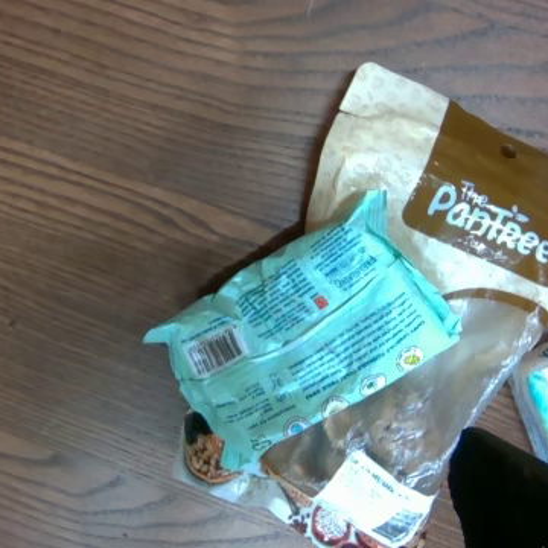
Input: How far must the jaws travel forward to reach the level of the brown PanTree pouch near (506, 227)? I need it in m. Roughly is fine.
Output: 0.12 m
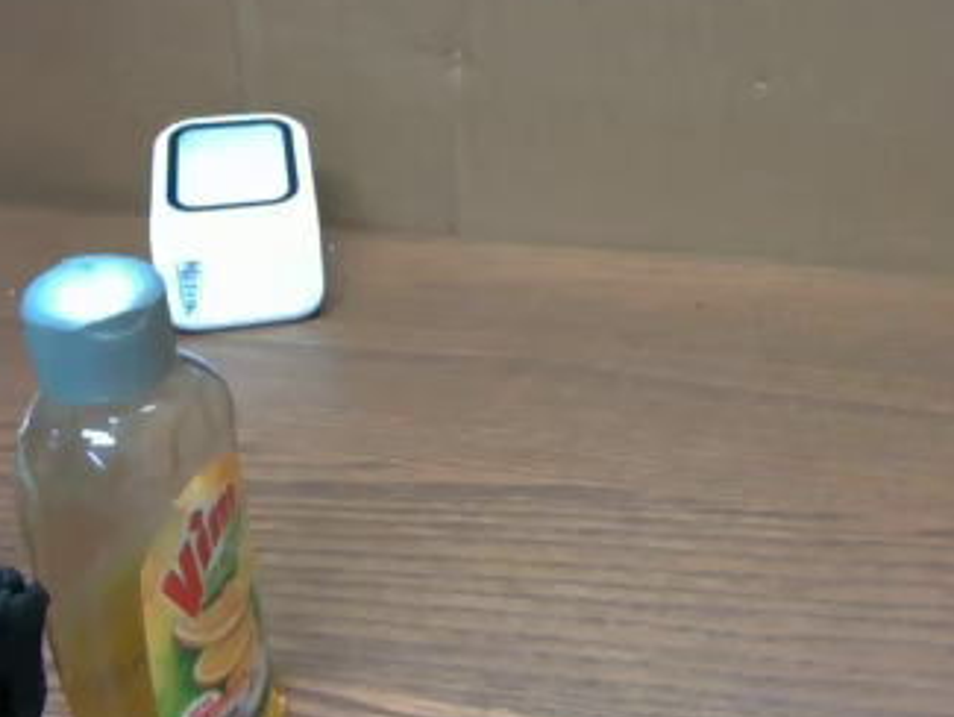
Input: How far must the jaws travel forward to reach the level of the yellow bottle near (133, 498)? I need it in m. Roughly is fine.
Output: 0.11 m
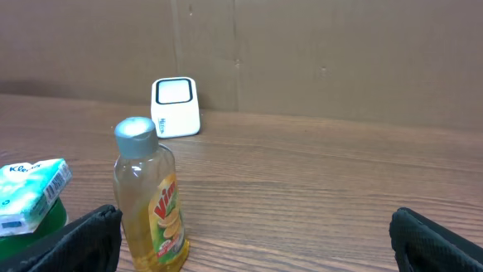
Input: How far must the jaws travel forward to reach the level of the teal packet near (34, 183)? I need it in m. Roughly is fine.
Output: 0.11 m
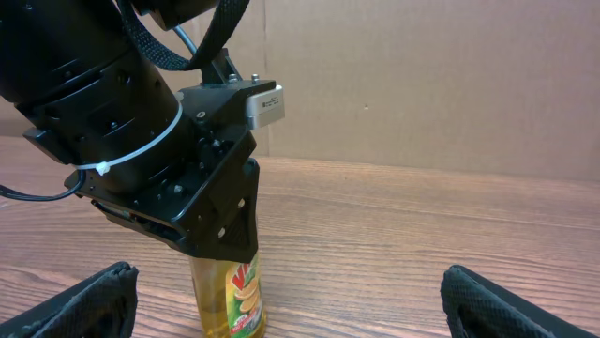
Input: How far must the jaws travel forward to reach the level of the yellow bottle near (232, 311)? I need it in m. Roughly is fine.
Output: 0.09 m
